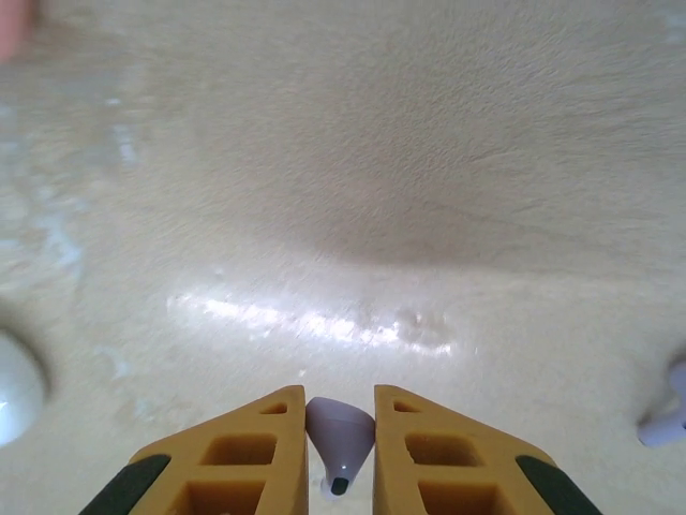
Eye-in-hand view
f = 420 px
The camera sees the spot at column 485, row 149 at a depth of 4.1 inches.
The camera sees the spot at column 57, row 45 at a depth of 4.3 inches.
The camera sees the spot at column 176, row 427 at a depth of 6.2 inches.
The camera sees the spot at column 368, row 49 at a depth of 3.9 inches.
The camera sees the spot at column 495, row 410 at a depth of 5.2 inches.
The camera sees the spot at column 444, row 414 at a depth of 3.1 inches.
